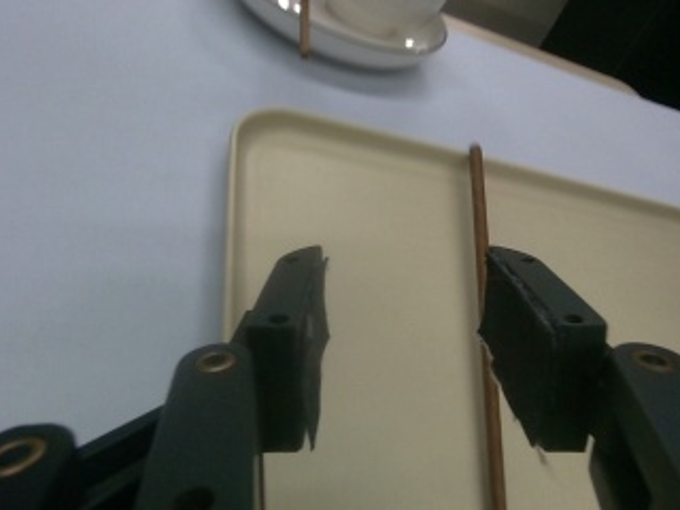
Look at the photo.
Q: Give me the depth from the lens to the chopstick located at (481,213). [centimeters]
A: roughly 26.3 cm
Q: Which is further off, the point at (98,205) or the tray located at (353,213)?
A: the tray located at (353,213)
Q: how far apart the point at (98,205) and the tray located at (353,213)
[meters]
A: roughly 0.111 m
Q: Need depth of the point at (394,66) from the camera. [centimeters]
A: roughly 32.6 cm
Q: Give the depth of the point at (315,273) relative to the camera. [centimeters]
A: roughly 9.5 cm
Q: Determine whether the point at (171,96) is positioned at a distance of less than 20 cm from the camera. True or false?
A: false
